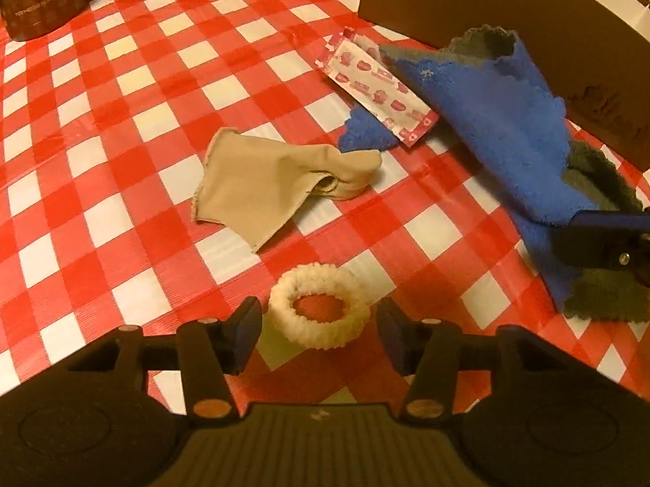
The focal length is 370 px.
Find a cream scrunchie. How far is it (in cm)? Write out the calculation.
Location: (310, 279)
Edge pixels: (315, 348), (323, 264)
Apparent span = sqrt((323 - 315)^2 + (348 - 264)^2) = 84 px
Actual span ≈ 4.0 cm
Distance = focal length * actual span / apparent span = 370 * 4.0 / 84 = 17.6 cm
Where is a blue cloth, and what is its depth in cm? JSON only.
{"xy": [499, 105], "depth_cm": 19.5}
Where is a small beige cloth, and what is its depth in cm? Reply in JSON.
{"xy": [256, 182], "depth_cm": 18.3}
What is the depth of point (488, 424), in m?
0.05
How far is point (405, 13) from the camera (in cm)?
27.5
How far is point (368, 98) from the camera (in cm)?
22.9
